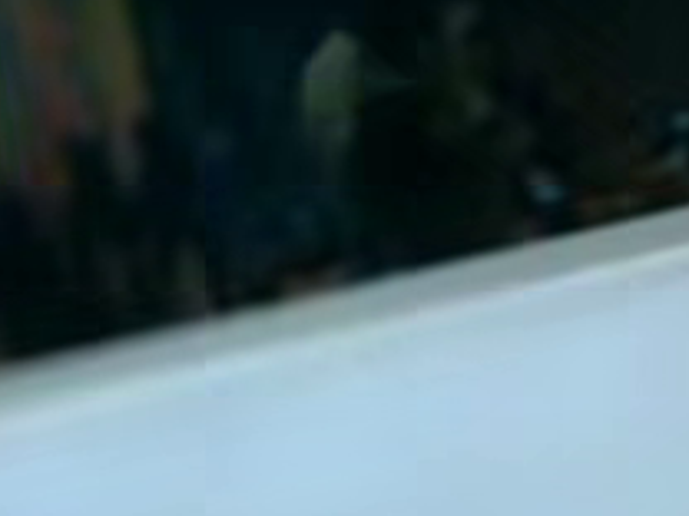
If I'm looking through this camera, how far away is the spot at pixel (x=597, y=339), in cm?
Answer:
It's 61.3 centimetres away.
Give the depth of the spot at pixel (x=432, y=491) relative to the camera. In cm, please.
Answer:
63.3 centimetres, roughly.
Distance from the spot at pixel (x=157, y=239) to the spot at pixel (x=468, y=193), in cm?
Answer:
I'd say 19.0 centimetres.
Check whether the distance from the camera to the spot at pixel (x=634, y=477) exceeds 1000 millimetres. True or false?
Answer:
false
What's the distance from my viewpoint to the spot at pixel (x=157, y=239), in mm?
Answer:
The camera is 703 millimetres from the spot at pixel (x=157, y=239).
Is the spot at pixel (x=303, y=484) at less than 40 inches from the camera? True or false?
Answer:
true
